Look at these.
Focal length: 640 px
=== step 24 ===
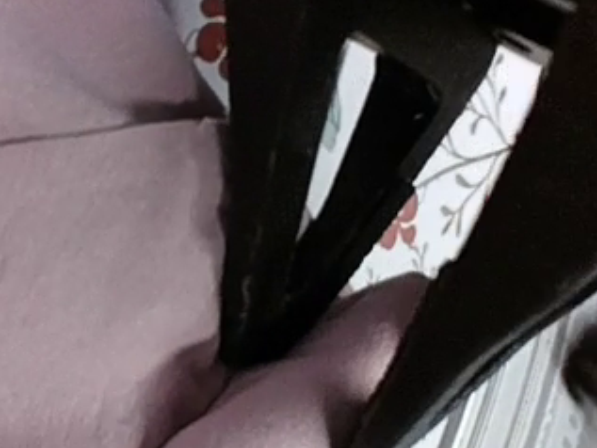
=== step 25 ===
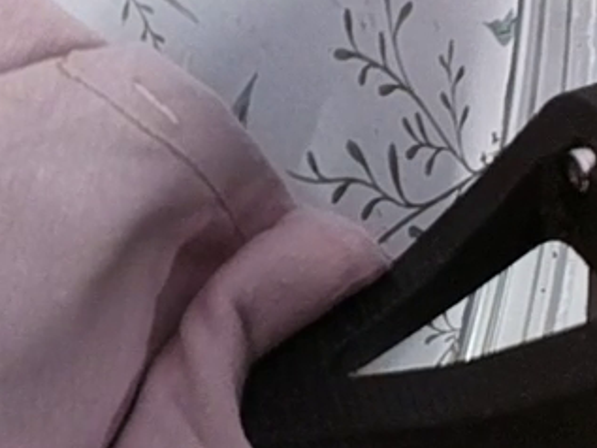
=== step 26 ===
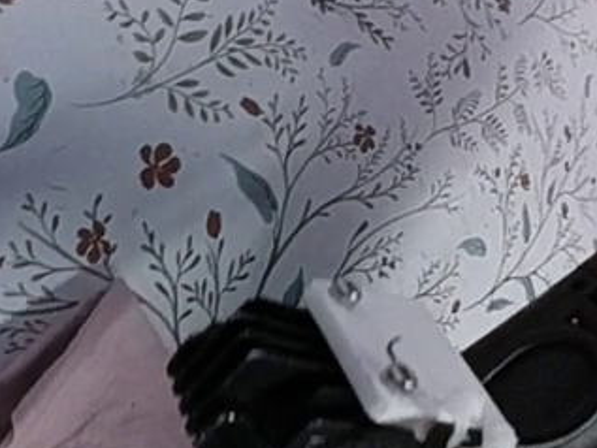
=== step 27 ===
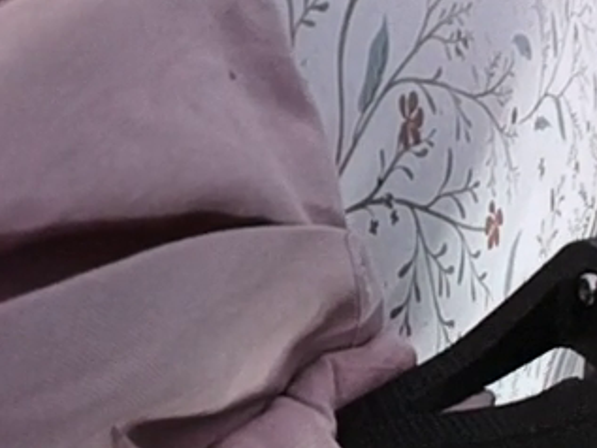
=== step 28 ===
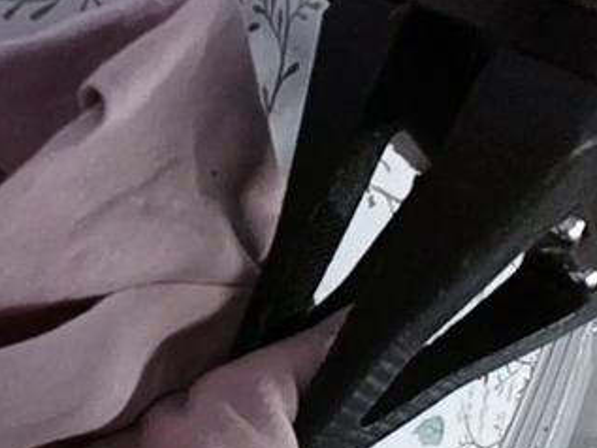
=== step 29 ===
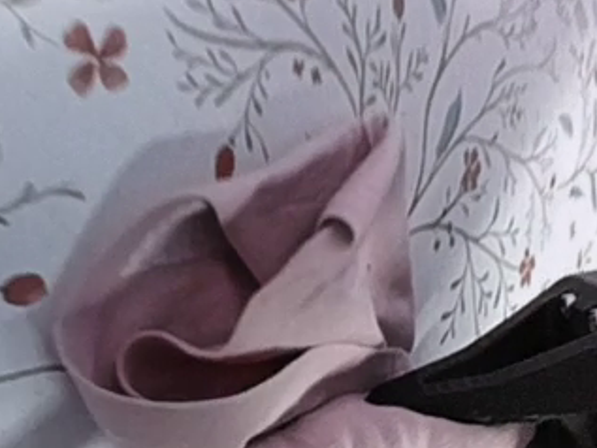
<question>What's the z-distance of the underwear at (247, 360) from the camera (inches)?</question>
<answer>5.0 inches</answer>
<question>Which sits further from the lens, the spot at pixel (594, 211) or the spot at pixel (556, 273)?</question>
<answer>the spot at pixel (594, 211)</answer>
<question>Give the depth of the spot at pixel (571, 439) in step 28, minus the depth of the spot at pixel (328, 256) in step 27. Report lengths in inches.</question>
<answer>13.7 inches</answer>
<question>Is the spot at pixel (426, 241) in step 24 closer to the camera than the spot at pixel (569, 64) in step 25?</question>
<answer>yes</answer>
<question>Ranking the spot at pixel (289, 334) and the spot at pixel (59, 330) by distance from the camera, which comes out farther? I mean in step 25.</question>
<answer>the spot at pixel (289, 334)</answer>
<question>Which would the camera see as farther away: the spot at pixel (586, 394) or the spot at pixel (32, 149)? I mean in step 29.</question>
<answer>the spot at pixel (586, 394)</answer>
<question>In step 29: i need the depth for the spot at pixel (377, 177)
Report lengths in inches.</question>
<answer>6.4 inches</answer>
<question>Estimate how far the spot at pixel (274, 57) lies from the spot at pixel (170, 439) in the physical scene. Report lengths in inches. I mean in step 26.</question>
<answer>6.0 inches</answer>
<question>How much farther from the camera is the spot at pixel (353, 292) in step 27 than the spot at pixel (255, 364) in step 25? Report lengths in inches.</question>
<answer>1.1 inches</answer>
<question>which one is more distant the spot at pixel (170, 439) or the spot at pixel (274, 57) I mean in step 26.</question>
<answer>the spot at pixel (274, 57)</answer>
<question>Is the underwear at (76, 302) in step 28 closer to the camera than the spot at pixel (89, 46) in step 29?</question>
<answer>yes</answer>
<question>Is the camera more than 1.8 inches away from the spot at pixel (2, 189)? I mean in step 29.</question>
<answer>yes</answer>
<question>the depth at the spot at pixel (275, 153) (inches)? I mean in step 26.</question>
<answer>9.8 inches</answer>
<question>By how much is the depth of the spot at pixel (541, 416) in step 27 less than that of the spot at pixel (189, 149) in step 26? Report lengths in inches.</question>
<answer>4.9 inches</answer>
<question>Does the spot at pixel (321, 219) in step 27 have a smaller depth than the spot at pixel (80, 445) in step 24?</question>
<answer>no</answer>
